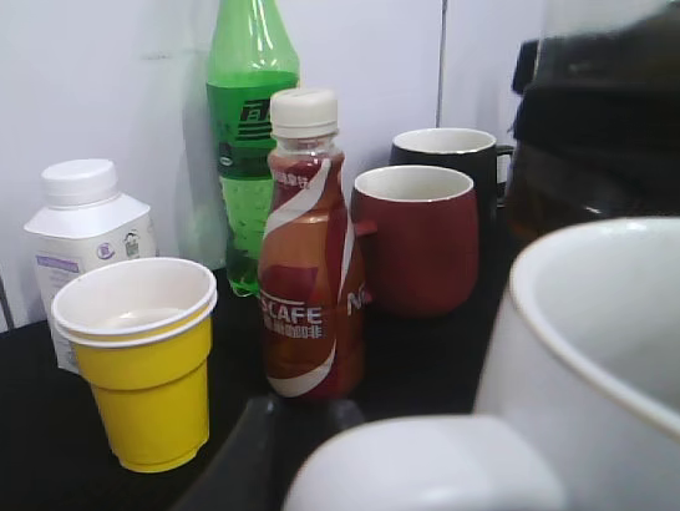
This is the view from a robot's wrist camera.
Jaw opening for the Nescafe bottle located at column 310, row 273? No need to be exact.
4 cm
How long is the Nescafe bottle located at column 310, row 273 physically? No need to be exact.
15 cm
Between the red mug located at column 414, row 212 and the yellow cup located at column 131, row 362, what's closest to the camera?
The yellow cup
